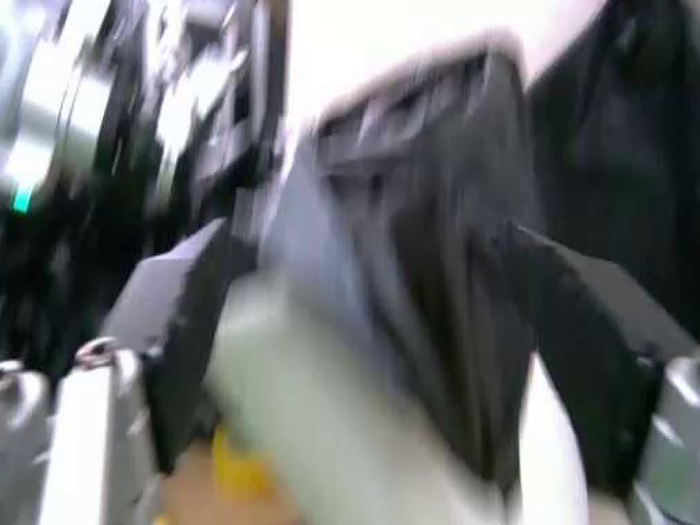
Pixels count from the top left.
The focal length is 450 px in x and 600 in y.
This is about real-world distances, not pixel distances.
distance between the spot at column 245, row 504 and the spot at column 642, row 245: 54.5 cm.
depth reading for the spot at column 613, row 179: 40.1 cm.
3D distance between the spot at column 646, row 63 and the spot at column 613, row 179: 7.4 cm.
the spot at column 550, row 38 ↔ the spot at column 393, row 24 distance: 24.2 cm.
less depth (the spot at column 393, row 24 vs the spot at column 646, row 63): The spot at column 646, row 63.
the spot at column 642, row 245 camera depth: 38.6 cm.
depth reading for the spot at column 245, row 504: 65.4 cm.
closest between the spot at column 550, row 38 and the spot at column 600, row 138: The spot at column 600, row 138.
